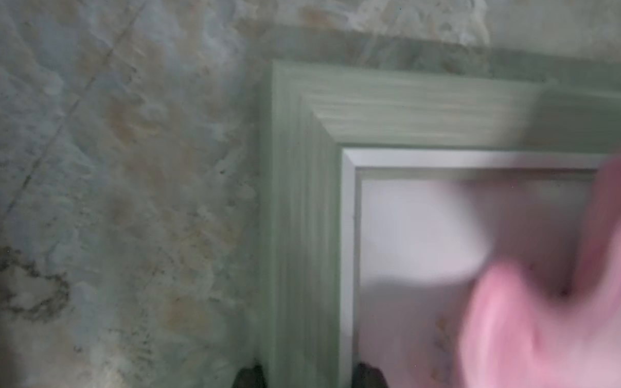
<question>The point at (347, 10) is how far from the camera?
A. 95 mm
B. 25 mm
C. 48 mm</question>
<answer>A</answer>
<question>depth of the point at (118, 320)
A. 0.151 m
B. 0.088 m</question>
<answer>B</answer>
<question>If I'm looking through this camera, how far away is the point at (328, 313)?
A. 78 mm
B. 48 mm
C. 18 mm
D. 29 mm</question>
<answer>A</answer>
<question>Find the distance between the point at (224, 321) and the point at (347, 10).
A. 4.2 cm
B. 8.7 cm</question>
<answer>B</answer>
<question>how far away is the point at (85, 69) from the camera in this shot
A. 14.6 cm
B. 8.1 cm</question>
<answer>B</answer>
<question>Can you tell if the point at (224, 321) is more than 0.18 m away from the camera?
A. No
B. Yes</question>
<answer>A</answer>
